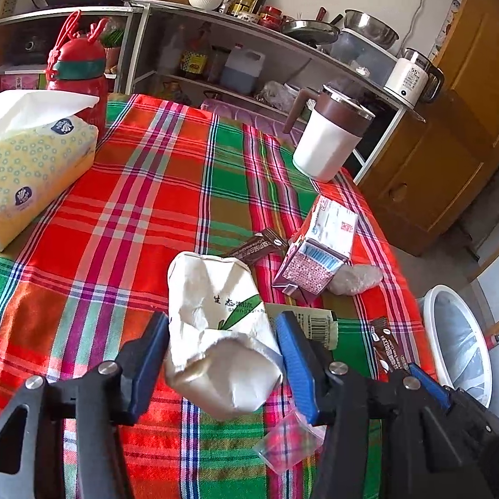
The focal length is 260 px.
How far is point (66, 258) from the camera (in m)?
0.167
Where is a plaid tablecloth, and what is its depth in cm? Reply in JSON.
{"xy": [141, 196], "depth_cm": 23.0}
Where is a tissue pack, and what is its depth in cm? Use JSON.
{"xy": [18, 166], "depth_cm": 14.5}
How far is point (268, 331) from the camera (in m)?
0.102
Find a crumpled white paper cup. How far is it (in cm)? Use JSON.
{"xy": [221, 331], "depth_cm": 9.7}
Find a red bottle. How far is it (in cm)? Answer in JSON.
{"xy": [79, 69], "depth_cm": 18.8}
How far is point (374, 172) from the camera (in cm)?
107.8
